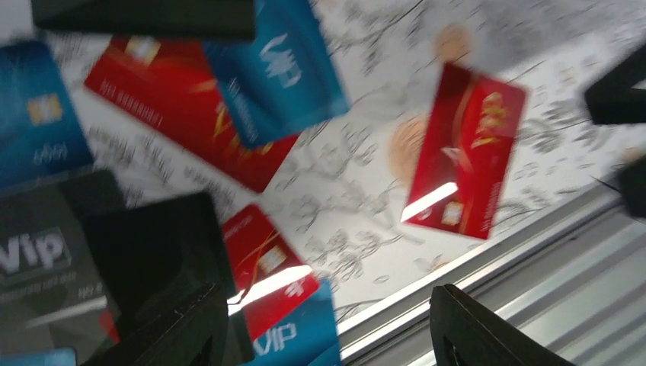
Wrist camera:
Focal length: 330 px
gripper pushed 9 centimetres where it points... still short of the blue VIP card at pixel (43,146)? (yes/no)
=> No
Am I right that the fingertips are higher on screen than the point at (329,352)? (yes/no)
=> Yes
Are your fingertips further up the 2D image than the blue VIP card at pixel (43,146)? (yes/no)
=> No
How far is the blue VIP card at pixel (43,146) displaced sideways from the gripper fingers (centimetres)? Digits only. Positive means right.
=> -12
